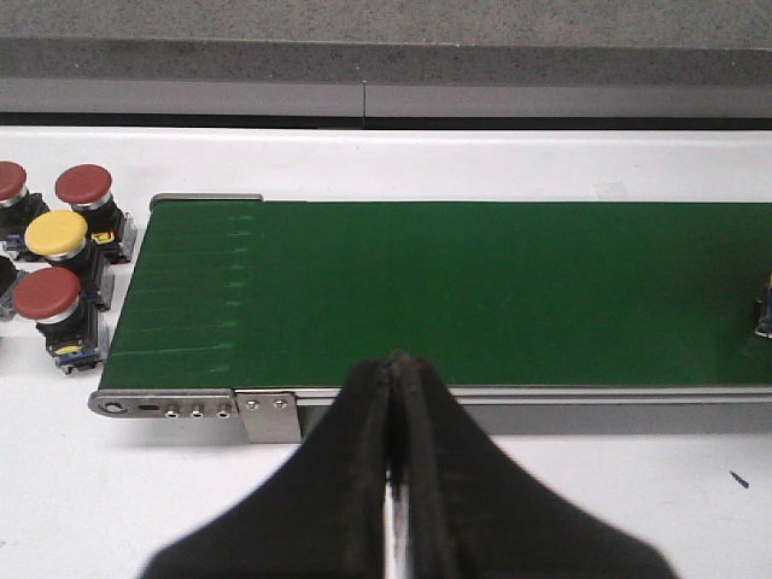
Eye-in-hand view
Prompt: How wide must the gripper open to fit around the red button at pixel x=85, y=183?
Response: 3.7 cm

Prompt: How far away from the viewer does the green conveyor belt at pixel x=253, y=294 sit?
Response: 37.5 cm

